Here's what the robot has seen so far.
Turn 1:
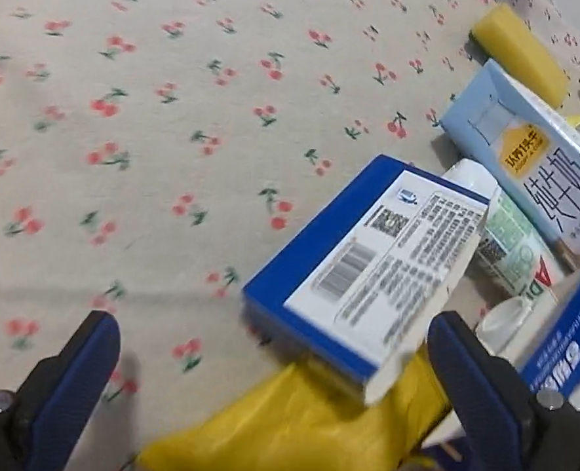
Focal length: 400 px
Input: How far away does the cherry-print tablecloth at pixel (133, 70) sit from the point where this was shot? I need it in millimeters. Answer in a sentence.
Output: The range from the camera to the cherry-print tablecloth at pixel (133, 70) is 172 mm.
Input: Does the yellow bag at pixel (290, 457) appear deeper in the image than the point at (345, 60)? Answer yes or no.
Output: no
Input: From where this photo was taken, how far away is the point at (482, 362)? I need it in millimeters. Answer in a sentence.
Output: The point at (482, 362) sits 88 mm from the camera.
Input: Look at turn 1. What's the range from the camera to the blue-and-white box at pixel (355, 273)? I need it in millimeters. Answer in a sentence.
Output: Seen from the camera, the blue-and-white box at pixel (355, 273) lies at a depth of 136 mm.
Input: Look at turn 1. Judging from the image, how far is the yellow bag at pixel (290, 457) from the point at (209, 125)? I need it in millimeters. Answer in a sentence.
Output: The distance separating the yellow bag at pixel (290, 457) and the point at (209, 125) is roughly 143 mm.
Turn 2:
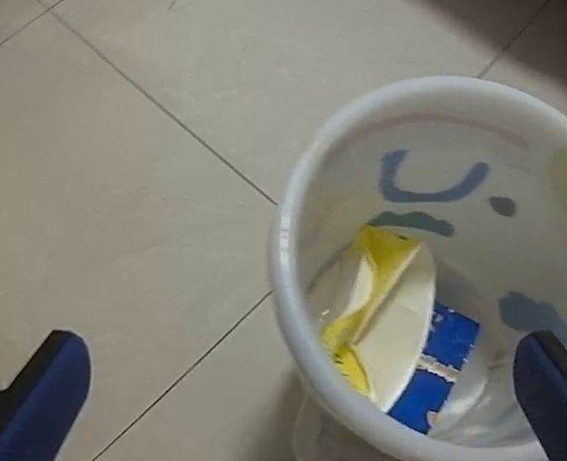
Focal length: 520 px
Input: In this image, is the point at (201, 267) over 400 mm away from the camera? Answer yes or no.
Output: yes
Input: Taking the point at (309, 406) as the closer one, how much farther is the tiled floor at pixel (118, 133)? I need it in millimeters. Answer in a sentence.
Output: Seen from the camera, the tiled floor at pixel (118, 133) lies further off than the point at (309, 406) by about 257 mm.
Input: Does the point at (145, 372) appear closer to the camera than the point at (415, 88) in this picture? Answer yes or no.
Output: no
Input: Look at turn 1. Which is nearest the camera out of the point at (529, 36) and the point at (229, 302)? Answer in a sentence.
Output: When the point at (529, 36) and the point at (229, 302) are compared by distance to the camera, the closer is the point at (229, 302).
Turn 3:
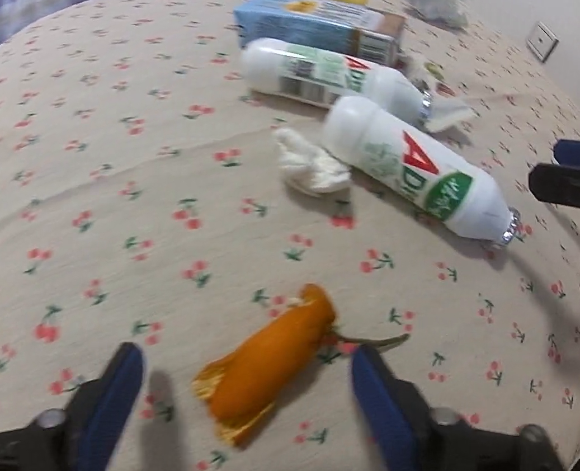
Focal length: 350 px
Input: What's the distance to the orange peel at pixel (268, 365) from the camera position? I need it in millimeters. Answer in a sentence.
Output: The range from the camera to the orange peel at pixel (268, 365) is 114 mm.
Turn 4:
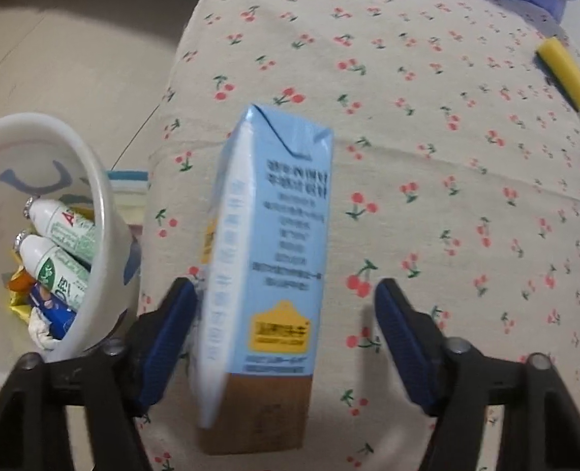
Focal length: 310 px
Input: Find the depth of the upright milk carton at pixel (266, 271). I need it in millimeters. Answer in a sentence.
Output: The camera sees the upright milk carton at pixel (266, 271) at a depth of 97 mm.
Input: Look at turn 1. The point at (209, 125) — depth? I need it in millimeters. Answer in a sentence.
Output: The z-distance from the camera to the point at (209, 125) is 176 mm.
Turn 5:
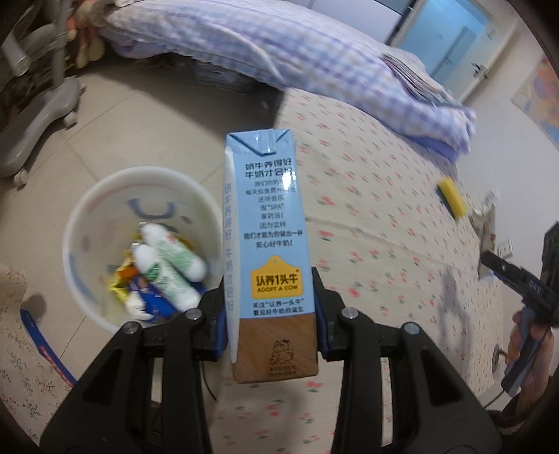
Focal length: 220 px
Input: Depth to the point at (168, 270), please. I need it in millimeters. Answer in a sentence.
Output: In this image, the depth of the point at (168, 270) is roughly 251 mm.
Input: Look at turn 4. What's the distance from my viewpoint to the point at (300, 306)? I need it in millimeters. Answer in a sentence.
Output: In camera coordinates, the point at (300, 306) has a depth of 101 mm.
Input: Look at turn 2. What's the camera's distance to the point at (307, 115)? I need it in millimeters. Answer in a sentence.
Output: In camera coordinates, the point at (307, 115) has a depth of 618 mm.
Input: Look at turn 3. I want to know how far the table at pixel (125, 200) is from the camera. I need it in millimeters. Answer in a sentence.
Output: Measured from the camera, the table at pixel (125, 200) is 160 mm away.
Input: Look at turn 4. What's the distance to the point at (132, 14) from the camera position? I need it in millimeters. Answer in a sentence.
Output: The picture puts the point at (132, 14) at a depth of 548 mm.
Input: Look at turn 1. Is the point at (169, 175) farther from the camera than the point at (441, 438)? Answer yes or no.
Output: yes
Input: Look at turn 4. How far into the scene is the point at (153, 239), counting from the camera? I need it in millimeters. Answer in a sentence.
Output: Looking through the camera, the point at (153, 239) is about 145 mm away.
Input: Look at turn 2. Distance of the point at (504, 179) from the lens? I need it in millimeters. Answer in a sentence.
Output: The distance from the camera to the point at (504, 179) comes out to 293 mm.
